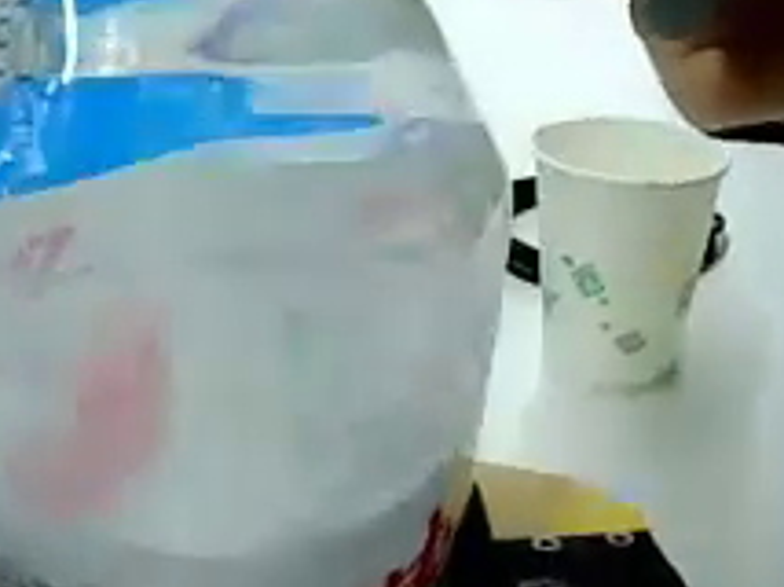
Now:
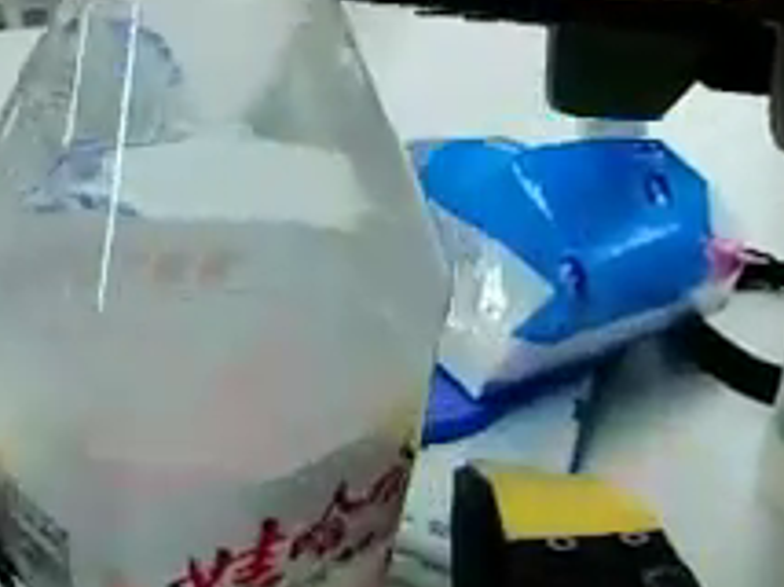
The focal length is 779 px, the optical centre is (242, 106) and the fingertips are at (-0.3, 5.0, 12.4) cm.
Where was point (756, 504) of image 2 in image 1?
[547, 379]
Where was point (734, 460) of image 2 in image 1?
[527, 344]
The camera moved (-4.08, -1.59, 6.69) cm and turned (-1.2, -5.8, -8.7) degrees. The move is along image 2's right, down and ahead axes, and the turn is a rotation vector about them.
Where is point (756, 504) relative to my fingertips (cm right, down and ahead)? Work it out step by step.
Match in image 1: (547, 379)
Lens distortion: too large to triangulate
Depth by eye ≈ 18.3 cm
Right of the camera ≈ 16.3 cm
Down from the camera ≈ 12.6 cm
From the fingertips = (right, down, depth) - fingertips = (16.3, 12.6, 18.3) - (-0.3, 5.0, 12.4) = (16.6, 7.6, 5.9) cm
Would the fingertips close on that exact spot? no
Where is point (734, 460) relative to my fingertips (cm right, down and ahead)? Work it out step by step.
Match in image 1: (527, 344)
Lens distortion: too large to triangulate
Depth by eye ≈ 20.5 cm
Right of the camera ≈ 16.7 cm
Down from the camera ≈ 12.0 cm
From the fingertips = (right, down, depth) - fingertips = (16.7, 12.0, 20.5) - (-0.3, 5.0, 12.4) = (17.0, 7.0, 8.1) cm
Would the fingertips close on that exact spot? no
